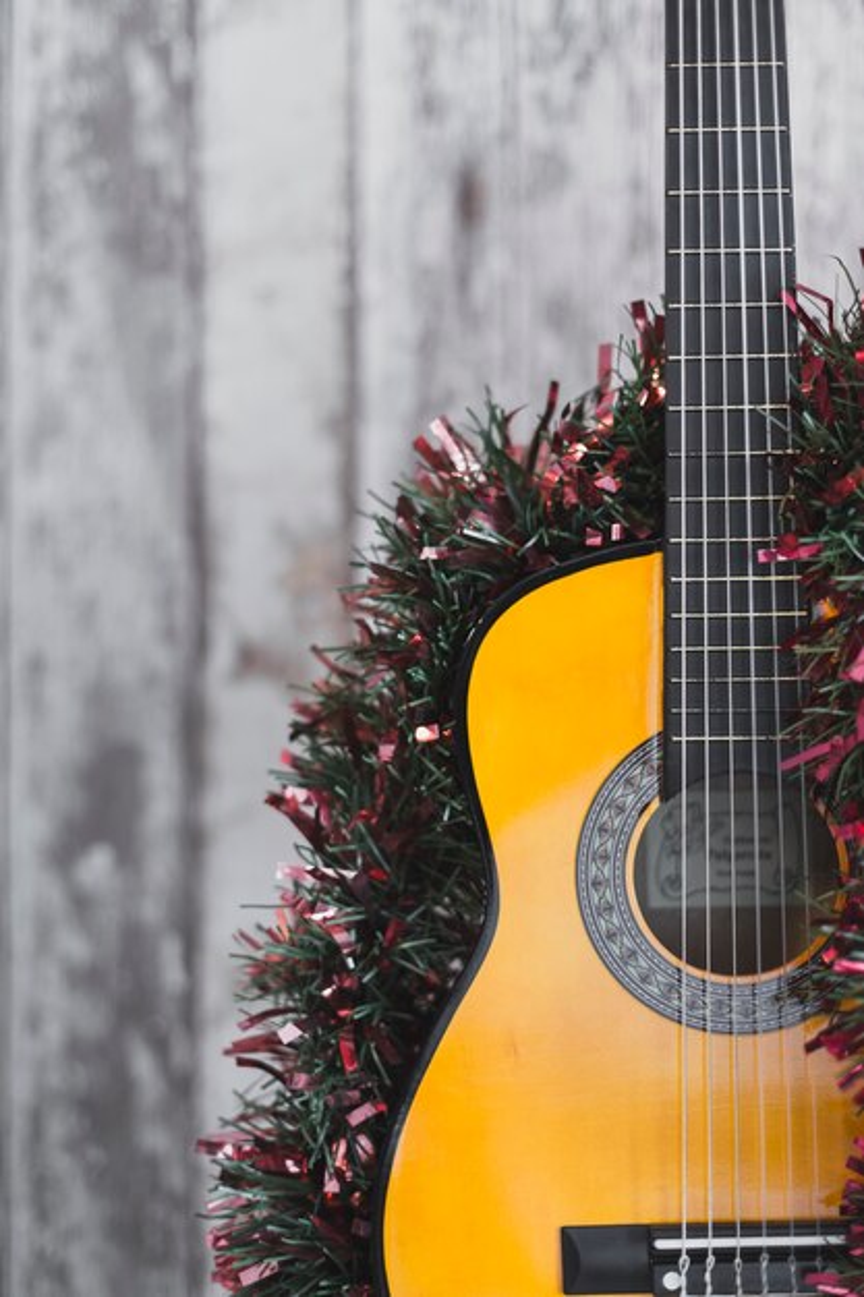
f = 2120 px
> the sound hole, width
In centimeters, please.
8.8
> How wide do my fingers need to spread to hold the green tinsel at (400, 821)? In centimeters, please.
9.5
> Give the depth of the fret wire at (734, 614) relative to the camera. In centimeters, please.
96.5
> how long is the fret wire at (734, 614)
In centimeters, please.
5.9
